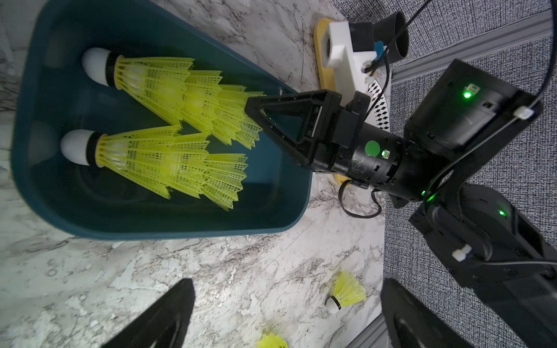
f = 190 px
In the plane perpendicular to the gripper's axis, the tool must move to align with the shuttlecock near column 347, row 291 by 5 inches right and 11 inches down.
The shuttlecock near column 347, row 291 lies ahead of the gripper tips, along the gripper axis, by 7 inches.
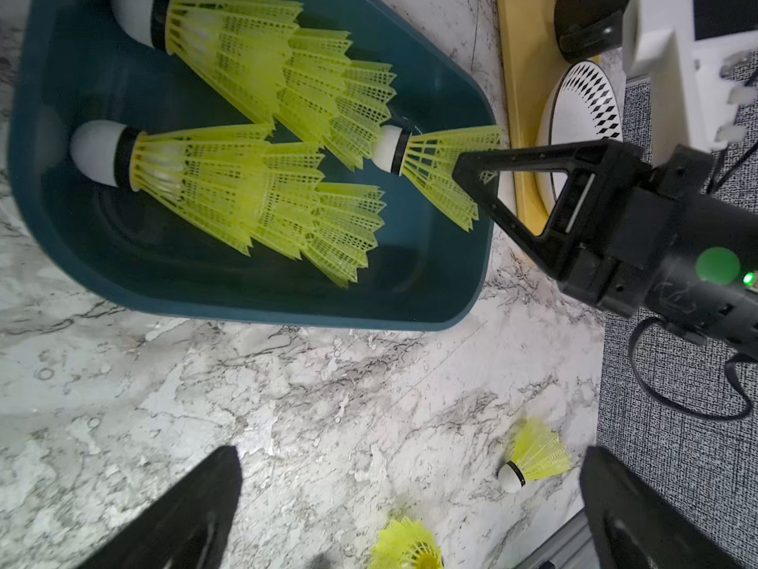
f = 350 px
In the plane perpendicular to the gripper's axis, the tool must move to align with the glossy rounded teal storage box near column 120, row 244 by 5 inches left and 1 inch up.
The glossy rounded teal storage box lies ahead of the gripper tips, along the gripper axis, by 4 inches.
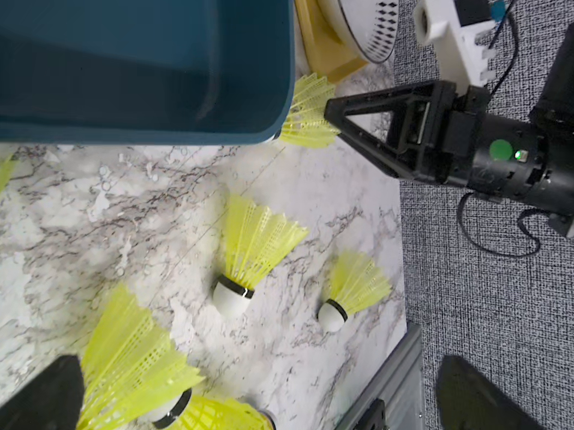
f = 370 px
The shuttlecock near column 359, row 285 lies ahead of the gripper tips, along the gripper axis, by 8 inches.
